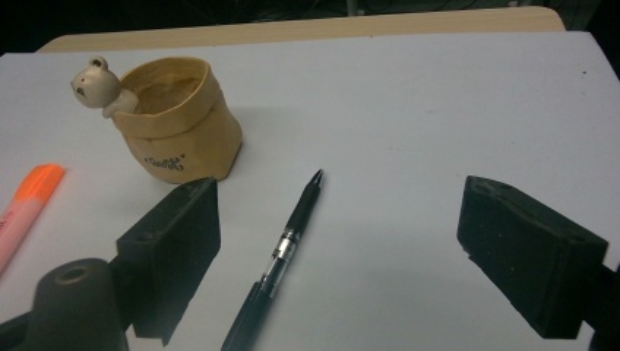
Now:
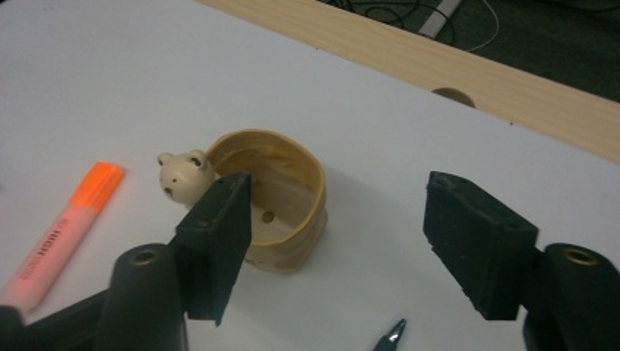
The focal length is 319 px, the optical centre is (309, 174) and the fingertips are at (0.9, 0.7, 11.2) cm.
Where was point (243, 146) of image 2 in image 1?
[148, 82]
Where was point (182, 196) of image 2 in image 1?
[93, 93]
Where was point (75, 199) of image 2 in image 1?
[19, 196]
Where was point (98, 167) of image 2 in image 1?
[38, 170]
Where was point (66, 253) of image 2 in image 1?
[16, 239]
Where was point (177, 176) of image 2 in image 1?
[85, 76]
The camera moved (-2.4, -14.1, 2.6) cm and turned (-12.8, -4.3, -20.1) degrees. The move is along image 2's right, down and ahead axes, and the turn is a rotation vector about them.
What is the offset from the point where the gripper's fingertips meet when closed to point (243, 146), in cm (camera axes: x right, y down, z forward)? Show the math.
Same point in image 1: (148, 82)
Lens distortion: small
With the camera's turn undone = (148, 82) rotated by (12.8, 4.3, 20.1) degrees = (217, -48)
Disparity in y = -48 - 146 = -194 px
Pixels from centre = -48 - 174 = -222 px
Depth = (focal length * move down - pixels from centre * move ahead) / disparity = (319 * (-14.1) - (-222) * 2.6) / (-194) = (-4497.9 - (-577.2)) / (-194) = -3920.7 / (-194) = 20.2 cm
Right of the camera = (x - centre x) * depth / focal length = (243 - 309) * 20.2 / 319 = -4.2 cm
Down from the camera = (y - centre y) * depth / focal length = (146 - 174) * 20.2 / 319 = -1.8 cm
Offset = (right, down, depth) - fingertips = (-4.2, -1.8, 20.2) - (0.9, 0.7, 11.2) = (-5.1, -2.5, 9.0) cm
Between the fingers? no
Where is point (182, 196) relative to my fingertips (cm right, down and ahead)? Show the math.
Same point in image 1: (93, 93)
Lens distortion: small
With the camera's turn undone = (93, 93) rotated by (12.8, 4.3, 20.1) degrees = (160, -55)
Disparity in y = -55 - 196 = -251 px
Pixels from centre = -55 - 174 = -229 px
Depth = (focal length * move down - pixels from centre * move ahead) / disparity = (319 * (-14.1) - (-229) * 2.6) / (-251) = (-4497.9 - (-595.4)) / (-251) = -3902.5 / (-251) = 15.5 cm
Right of the camera = (x - centre x) * depth / focal length = (182 - 309) * 15.5 / 319 = -6.2 cm
Down from the camera = (y - centre y) * depth / focal length = (196 - 174) * 15.5 / 319 = 1.1 cm
Offset = (right, down, depth) - fingertips = (-6.2, 1.1, 15.5) - (0.9, 0.7, 11.2) = (-7.1, 0.4, 4.3) cm
Between the fingers? no
